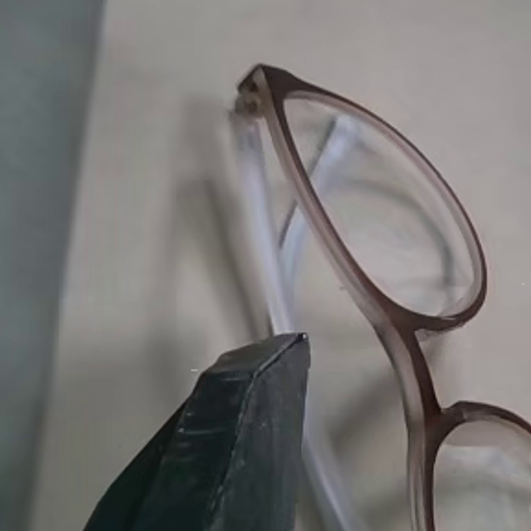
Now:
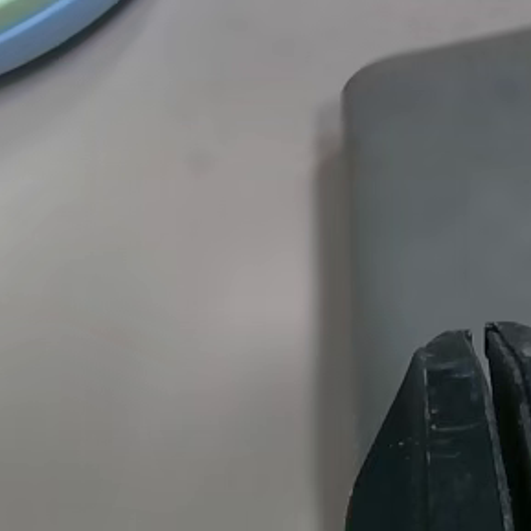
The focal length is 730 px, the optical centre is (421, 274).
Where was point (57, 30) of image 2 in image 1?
out of view
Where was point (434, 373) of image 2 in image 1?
on the gripper
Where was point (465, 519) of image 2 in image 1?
on the gripper
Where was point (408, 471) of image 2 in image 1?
on the gripper
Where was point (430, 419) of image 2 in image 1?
on the gripper
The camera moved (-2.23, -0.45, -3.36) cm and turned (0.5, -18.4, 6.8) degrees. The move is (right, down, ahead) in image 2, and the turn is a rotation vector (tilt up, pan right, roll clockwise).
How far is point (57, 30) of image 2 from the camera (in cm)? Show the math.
Same point in image 1: out of view, so can't triangulate
Depth ~ 21.7 cm
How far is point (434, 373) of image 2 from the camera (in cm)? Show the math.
Same point in image 1: it moves with the camera, so can't triangulate
Depth ~ 8.0 cm
